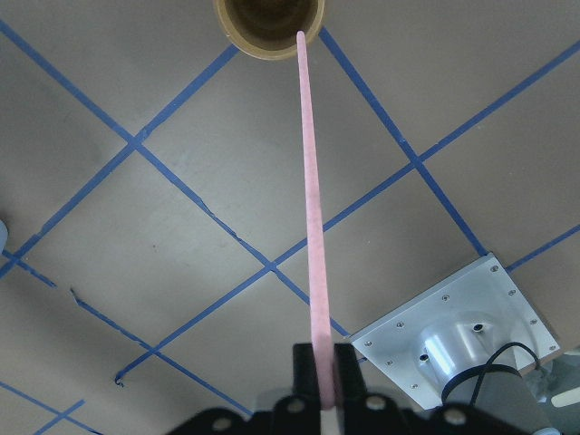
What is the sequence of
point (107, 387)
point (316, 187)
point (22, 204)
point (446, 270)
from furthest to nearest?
point (107, 387)
point (446, 270)
point (22, 204)
point (316, 187)

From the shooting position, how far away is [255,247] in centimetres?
56.6

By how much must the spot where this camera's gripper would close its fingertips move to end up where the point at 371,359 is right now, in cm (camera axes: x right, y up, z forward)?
(11.4, -16.8, 51.2)

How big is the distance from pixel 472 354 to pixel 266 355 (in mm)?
309

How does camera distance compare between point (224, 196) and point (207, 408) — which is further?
point (207, 408)

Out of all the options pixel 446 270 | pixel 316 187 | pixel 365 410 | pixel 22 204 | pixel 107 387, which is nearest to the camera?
pixel 365 410

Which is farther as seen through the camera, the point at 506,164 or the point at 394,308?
the point at 394,308

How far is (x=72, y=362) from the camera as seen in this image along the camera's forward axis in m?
0.658

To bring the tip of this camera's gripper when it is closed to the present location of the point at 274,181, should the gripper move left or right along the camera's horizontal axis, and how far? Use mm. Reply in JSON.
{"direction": "left", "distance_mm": 34}

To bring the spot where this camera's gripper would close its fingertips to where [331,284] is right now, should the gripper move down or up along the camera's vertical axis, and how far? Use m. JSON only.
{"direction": "down", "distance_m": 0.038}

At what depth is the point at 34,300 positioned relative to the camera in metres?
0.591

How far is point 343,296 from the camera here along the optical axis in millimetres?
621

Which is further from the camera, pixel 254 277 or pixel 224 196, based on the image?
pixel 254 277

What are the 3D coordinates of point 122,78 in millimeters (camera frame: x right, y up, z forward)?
(-178, 147, 444)

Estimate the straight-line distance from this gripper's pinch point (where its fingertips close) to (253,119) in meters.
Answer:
0.361

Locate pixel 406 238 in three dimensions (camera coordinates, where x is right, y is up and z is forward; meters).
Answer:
(0.156, -0.029, 0.574)

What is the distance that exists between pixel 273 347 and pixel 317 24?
501mm

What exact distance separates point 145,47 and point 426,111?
0.312m

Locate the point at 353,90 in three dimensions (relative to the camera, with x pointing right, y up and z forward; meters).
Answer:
(0.068, 0.141, 0.465)

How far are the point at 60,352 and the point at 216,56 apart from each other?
510 millimetres

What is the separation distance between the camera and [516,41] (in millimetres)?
448

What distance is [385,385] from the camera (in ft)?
2.376

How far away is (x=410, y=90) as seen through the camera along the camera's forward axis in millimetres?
469

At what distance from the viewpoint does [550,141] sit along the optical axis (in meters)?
0.511

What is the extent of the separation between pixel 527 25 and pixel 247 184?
0.351 m

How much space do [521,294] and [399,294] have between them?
179mm

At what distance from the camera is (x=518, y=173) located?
1.742ft
